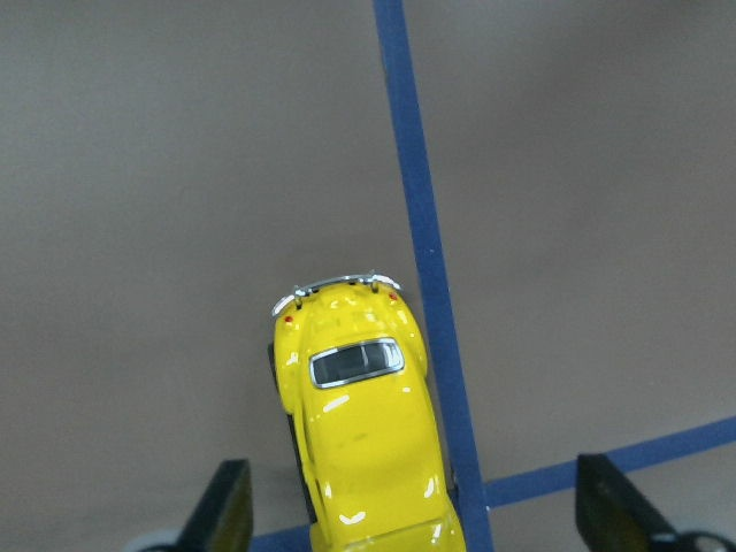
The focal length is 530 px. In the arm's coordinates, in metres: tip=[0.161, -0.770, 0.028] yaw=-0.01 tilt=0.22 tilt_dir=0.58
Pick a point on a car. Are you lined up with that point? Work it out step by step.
Car: at (349, 353)
Where the gripper would land: (409, 468)
Gap right in the picture ≈ -0.018 m
Gap up in the picture ≈ 0.035 m
Picture right, in the arm's axes = (cos(yaw), sin(yaw)) = (cos(-0.01), sin(-0.01)) = (1.000, -0.010)
Picture up, in the arm's axes = (-sin(yaw), cos(yaw)) = (0.010, 1.000)
Move = gap right × picture right + gap up × picture up = -0.018 × (1.000, -0.010) + 0.035 × (0.010, 1.000) = (-0.018, 0.035) m
New position = tip + move = (0.161, -0.770) + (-0.018, 0.035) = (0.143, -0.735) m
Distance to move = √((-0.018)² + 0.035²) = 0.039 m
Lined up (within 0.02 m)? 0.039 ≥ 0.02, so no
